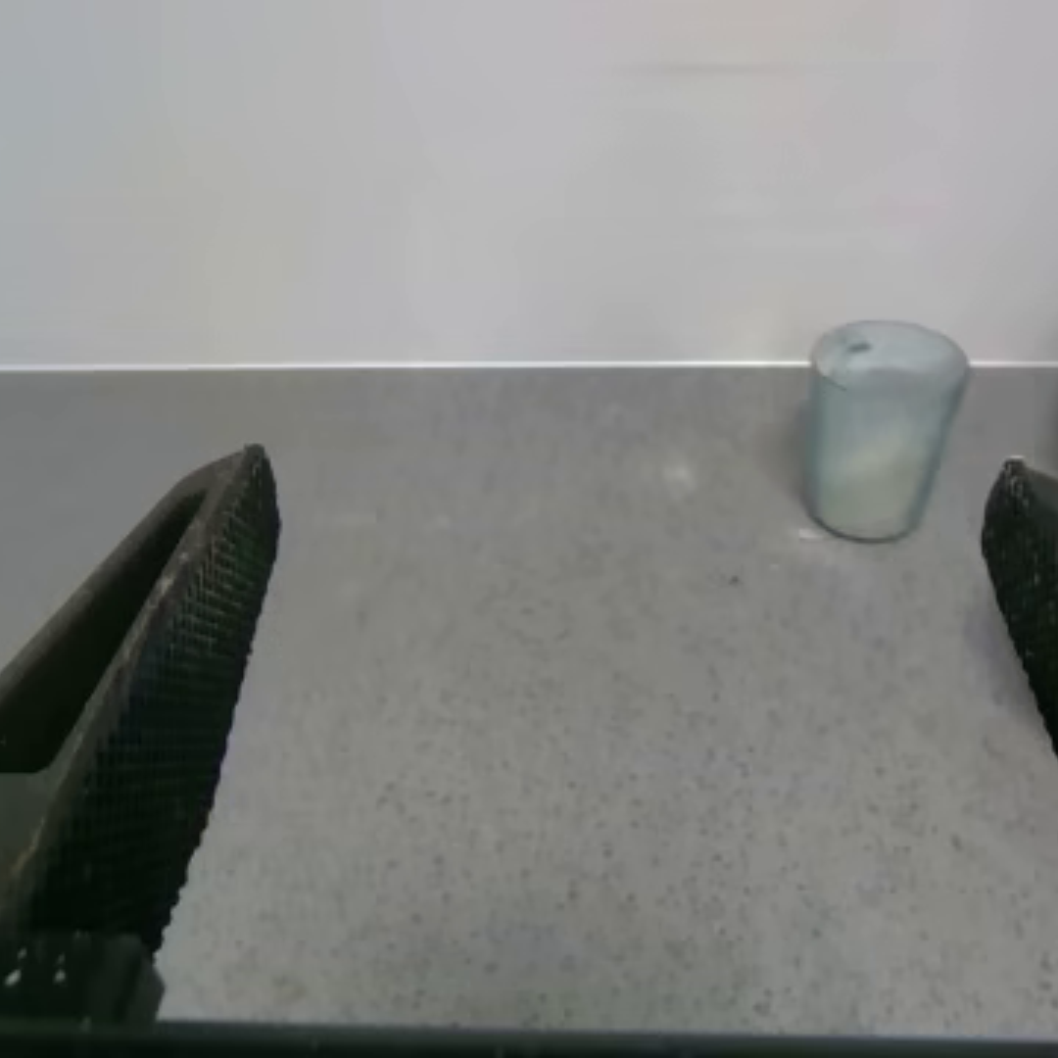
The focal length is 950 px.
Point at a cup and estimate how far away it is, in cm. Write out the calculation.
Location: (889, 433)
Edge pixels: (854, 540), (898, 321)
Span in pixels = √((898 - 854)² + (540 - 321)²) = 223 px
True span ≈ 13.2 cm
Depth = focal length × true span / span in pixels = 950 × 13.2 / 223 = 56.2 cm
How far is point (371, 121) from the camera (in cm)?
64.5
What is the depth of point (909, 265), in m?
0.661
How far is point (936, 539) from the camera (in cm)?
56.5
